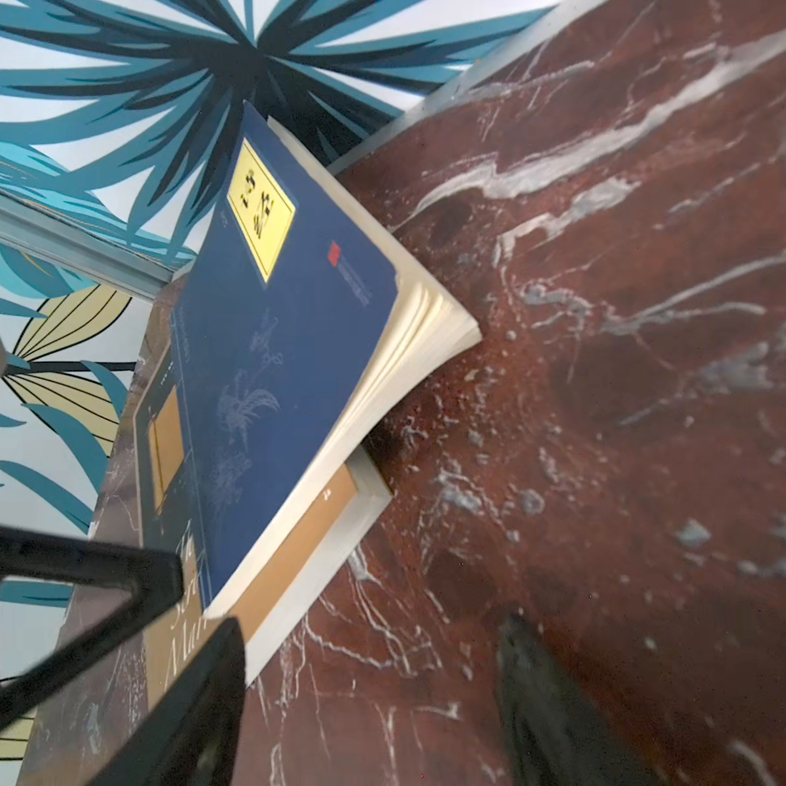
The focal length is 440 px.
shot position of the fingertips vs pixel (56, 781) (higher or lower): higher
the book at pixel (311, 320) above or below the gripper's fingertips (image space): above
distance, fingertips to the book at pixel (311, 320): 85 millimeters
